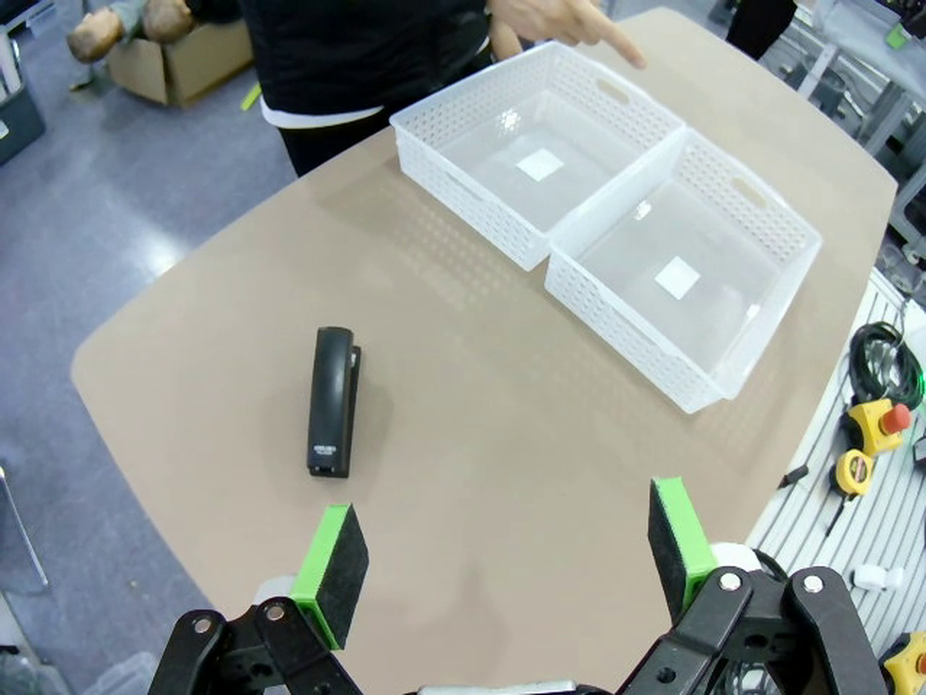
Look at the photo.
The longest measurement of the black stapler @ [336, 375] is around 0.12 metres.
